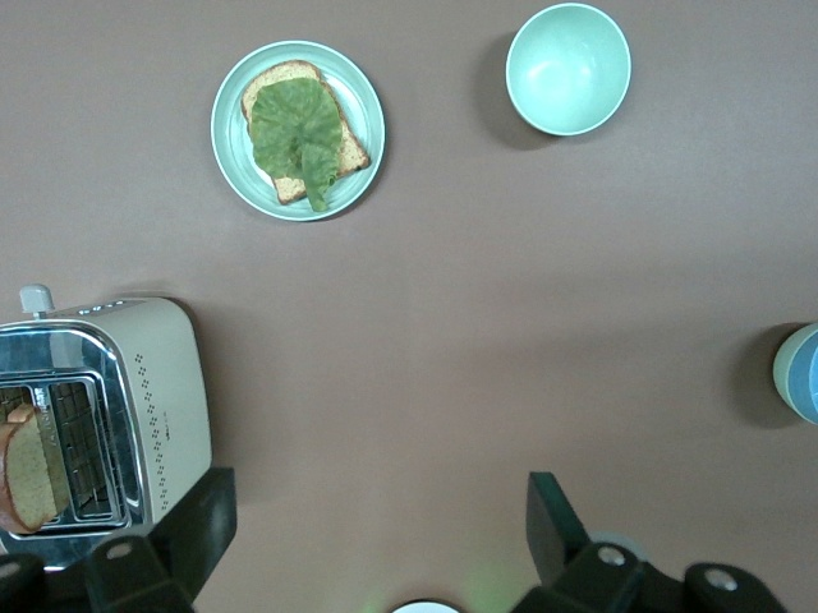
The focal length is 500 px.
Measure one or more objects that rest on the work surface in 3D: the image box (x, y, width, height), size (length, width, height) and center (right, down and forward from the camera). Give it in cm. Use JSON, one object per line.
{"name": "mint green plate", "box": [211, 41, 175, 180], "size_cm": [19.8, 19.7, 2.1], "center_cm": [-12.8, -20.3, 58.4]}

